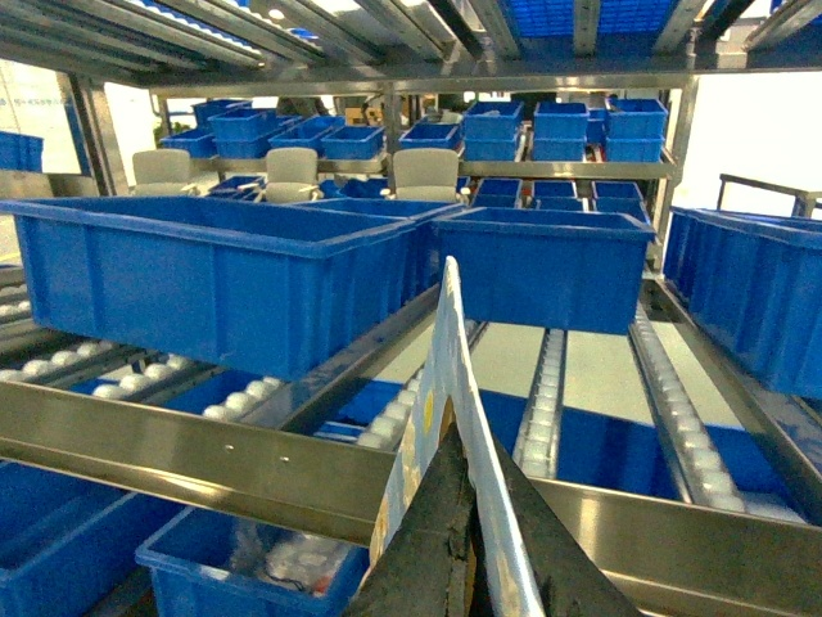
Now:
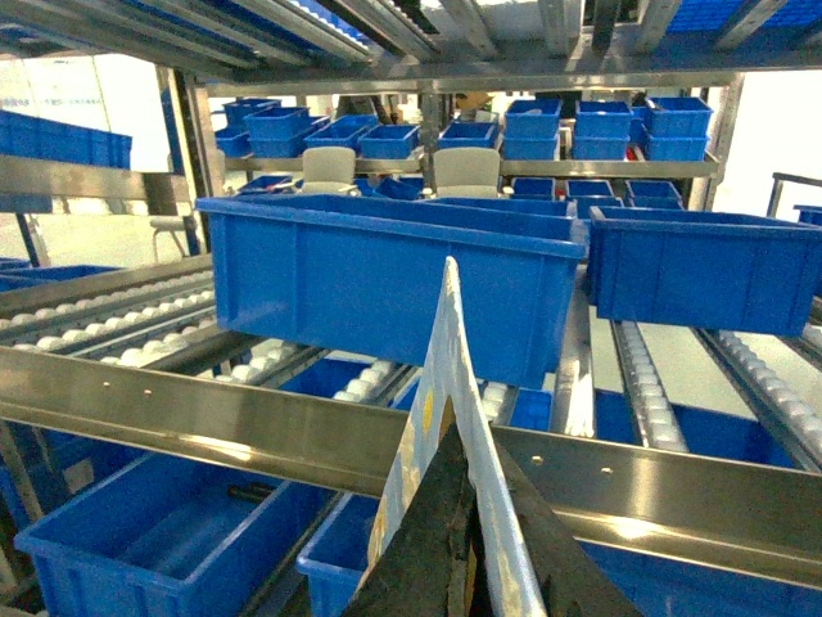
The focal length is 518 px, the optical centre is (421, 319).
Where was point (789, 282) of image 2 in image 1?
[612, 282]
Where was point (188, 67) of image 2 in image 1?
[80, 70]
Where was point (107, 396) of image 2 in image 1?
out of view
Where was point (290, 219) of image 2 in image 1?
[79, 221]
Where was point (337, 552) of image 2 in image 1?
[188, 541]
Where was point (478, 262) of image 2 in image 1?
[233, 262]
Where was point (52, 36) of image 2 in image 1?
out of view
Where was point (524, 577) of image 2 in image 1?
on the gripper
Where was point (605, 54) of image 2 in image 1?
[478, 58]
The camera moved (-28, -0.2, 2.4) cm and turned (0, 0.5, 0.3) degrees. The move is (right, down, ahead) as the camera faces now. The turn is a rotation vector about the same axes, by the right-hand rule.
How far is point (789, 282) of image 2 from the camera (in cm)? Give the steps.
Match in image 1: (612, 282)
Lens distortion: small
With the camera's turn undone = (612, 282) rotated by (0, -0.5, -0.3) degrees = (607, 281)
Shift in x = 607 − 789 = -182 px
Pixels from centre = 607 − 421 = 186 px
Depth = (focal length × move right − pixels from centre × move ahead) / shift = (518 × (-28) − 186 × 2.4) / (-182) = (-14504 − 446.4) / (-182) = -14950.4 / (-182) = 82.1 cm
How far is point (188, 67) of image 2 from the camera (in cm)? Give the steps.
Match in image 1: (80, 70)
Lens distortion: small
With the camera's turn undone = (80, 70) rotated by (0, -0.5, -0.3) degrees = (72, 70)
Shift in x = 72 − 188 = -116 px
Pixels from centre = 72 − 421 = -349 px
Depth = (focal length × move right − pixels from centre × move ahead) / shift = (518 × (-28) − (-349) × 2.4) / (-116) = (-14504 − (-837.6)) / (-116) = -13666.4 / (-116) = 117.8 cm
